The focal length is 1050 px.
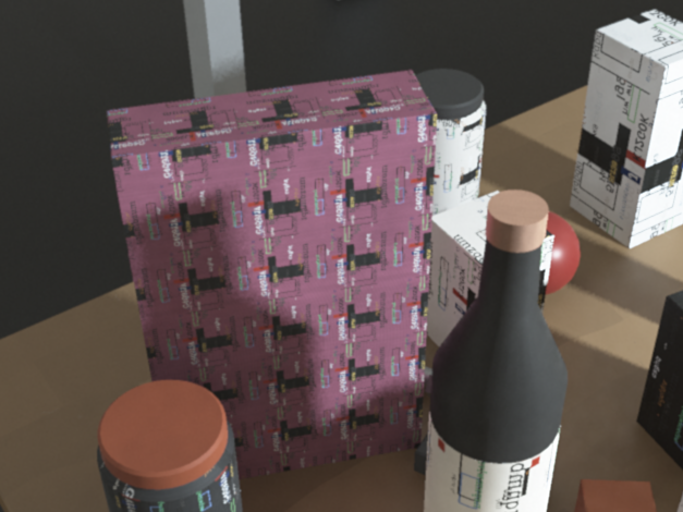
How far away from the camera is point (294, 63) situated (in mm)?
2915

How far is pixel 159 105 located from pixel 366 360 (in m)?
0.23

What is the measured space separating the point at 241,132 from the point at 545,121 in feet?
2.05

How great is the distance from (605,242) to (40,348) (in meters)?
0.52

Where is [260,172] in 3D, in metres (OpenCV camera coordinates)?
(-0.047, -0.049, 0.612)

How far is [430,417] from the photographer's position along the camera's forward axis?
62.1cm

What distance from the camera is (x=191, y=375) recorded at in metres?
0.70

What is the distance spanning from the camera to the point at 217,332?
2.237ft

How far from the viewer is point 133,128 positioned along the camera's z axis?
0.61 m

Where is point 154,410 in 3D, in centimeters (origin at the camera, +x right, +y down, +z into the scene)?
(-11.3, 9.3, 63.0)

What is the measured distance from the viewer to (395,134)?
2.025ft

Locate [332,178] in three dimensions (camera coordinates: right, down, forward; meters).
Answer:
(-0.005, -0.046, 0.626)

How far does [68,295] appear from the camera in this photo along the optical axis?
2.17 meters

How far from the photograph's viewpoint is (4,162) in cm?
255.5

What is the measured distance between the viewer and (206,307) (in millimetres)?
667

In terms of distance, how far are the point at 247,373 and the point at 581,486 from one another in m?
0.24

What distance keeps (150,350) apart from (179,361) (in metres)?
0.02
